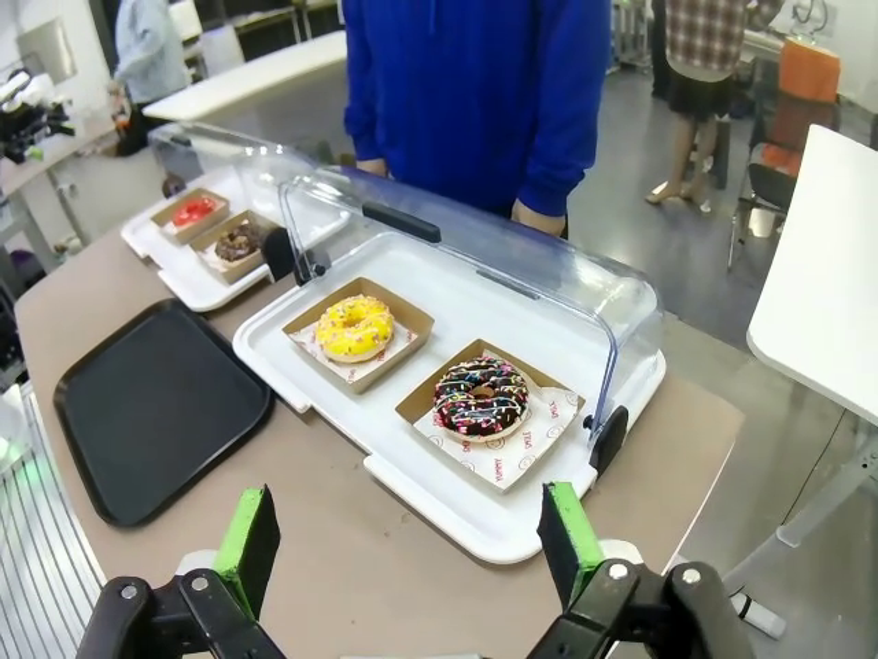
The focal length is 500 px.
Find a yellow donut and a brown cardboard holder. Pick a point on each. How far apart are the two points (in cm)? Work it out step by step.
Yellow donut: at (354, 328), depth ≈ 56.8 cm
Brown cardboard holder: at (409, 316), depth ≈ 59.3 cm
Difference in the image plane ≈ 6.4 cm
Depth difference = 59.3 - 56.8 = 2.5 cm
Distance = sqrt(difference in the image plane^2 + depth difference^2) = sqrt(6.4^2 + 2.5^2) = 6.9 cm
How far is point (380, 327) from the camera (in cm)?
56.9
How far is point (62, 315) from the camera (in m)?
0.730
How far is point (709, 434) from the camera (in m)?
0.465
